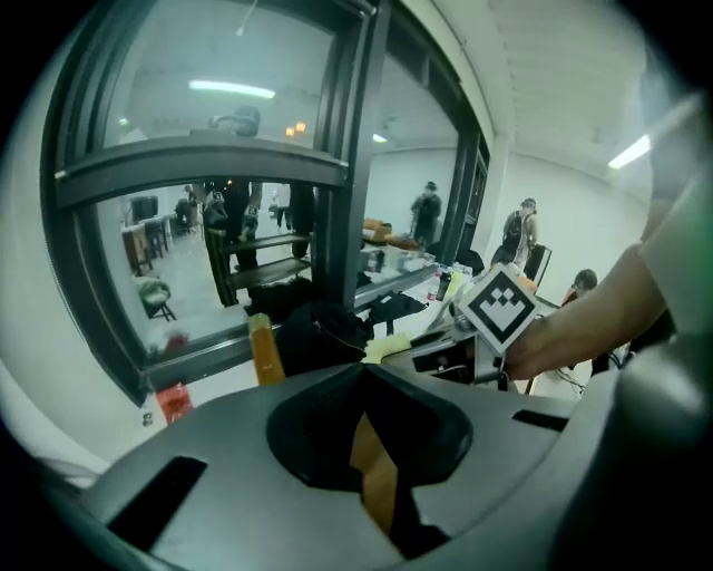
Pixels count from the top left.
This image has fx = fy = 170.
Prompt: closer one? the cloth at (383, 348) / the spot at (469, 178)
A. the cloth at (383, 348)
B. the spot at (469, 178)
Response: A

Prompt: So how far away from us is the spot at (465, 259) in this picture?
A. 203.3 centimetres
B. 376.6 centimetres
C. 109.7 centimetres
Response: A

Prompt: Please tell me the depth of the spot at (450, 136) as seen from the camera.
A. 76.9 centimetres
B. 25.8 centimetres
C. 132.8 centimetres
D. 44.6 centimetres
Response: C

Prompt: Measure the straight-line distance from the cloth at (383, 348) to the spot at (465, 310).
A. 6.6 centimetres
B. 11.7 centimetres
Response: B

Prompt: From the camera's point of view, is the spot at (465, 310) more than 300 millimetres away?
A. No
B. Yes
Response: A

